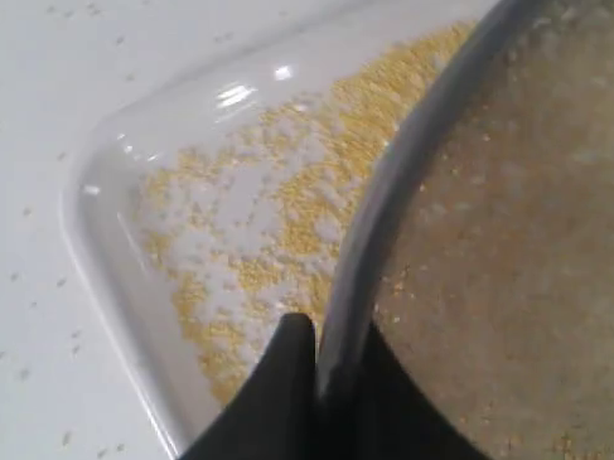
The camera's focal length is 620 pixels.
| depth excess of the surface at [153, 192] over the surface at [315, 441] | 11 centimeters |
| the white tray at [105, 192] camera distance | 20 centimeters |
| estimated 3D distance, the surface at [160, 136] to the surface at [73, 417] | 9 centimeters |
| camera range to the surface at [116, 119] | 20 centimeters |
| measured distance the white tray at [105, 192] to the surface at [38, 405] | 7 centimeters |
